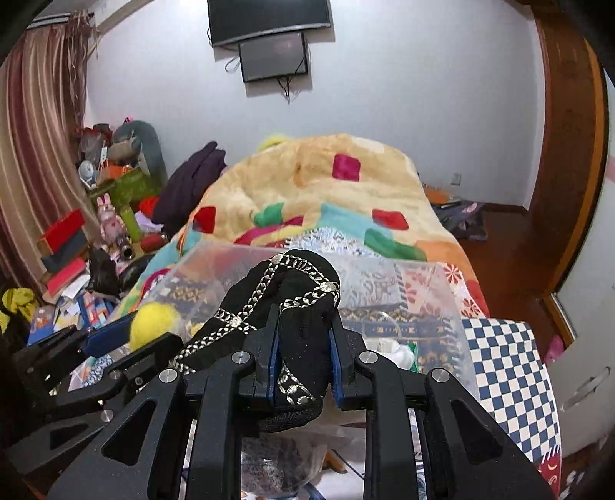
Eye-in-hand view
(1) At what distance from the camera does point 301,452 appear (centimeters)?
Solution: Looks like 10.6 cm.
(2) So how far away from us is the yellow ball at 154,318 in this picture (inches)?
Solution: It's roughly 4.8 in from the lens.
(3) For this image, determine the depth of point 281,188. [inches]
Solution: It's about 26.8 in away.
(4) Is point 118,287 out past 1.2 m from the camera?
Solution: No
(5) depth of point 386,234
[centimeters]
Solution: 46.4 cm.
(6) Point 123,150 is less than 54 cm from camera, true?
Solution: No
